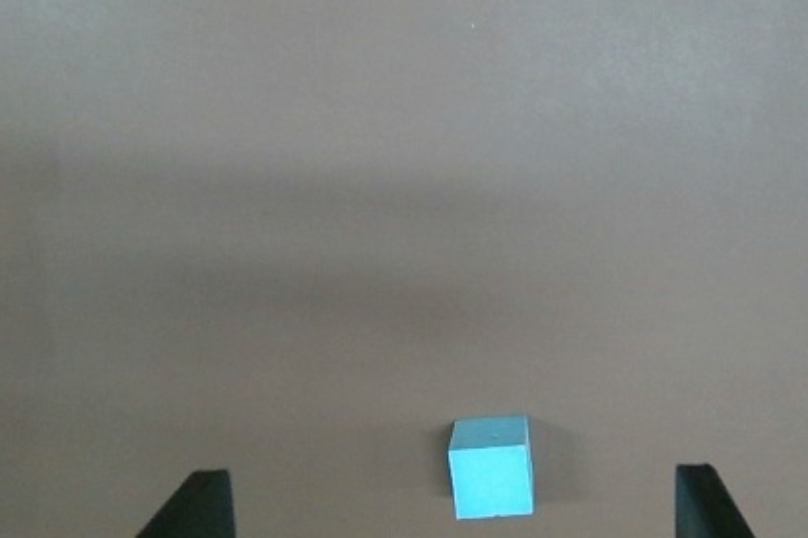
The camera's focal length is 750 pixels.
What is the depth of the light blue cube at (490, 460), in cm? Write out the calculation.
Real span: about 7.5 cm
Endpoints: (488, 419), (494, 515)
Span in the image = sqrt((494 - 488)^2 + (515 - 419)^2) = 96 px
Depth = focal length * real span / span in the image = 750 * 7.5 / 96 = 58.6 cm
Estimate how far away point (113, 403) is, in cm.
64.8
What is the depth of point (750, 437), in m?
0.63
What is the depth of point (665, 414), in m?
0.63
